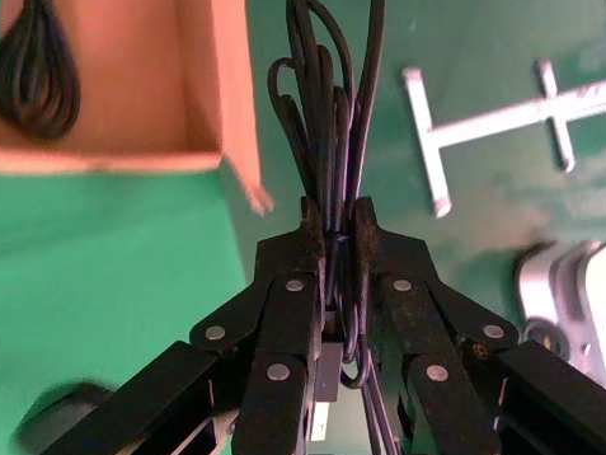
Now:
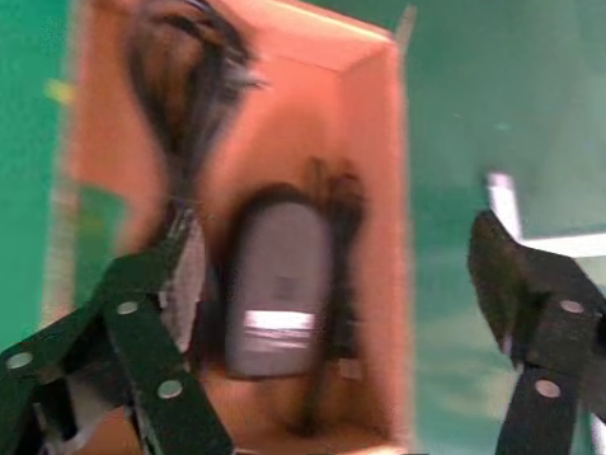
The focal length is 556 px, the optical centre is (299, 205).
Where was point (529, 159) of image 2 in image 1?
[442, 59]
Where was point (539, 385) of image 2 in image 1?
on the gripper
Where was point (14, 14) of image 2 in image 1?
out of view
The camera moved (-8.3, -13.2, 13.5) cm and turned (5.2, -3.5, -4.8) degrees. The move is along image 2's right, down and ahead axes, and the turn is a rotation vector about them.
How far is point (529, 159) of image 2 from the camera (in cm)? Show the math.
Match in image 1: (442, 59)
Lens distortion: small
Without the rotation = (442, 59) rotated by (-5.2, 3.5, 4.8) degrees = (485, 123)
Disparity in x = 485 - 529 = -44 px
Pixels from centre = 485 - 299 = 186 px
Depth = (focal length * move right - pixels from centre * move ahead) / disparity = (556 * (-8.3) - 186 * 13.5) / (-44) = (-4614.8 - 2511) / (-44) = -7125.8 / (-44) = 162.0 cm
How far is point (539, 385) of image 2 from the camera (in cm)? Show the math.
Match in image 1: it moves with the camera, so can't triangulate
Depth ~ 9.1 cm
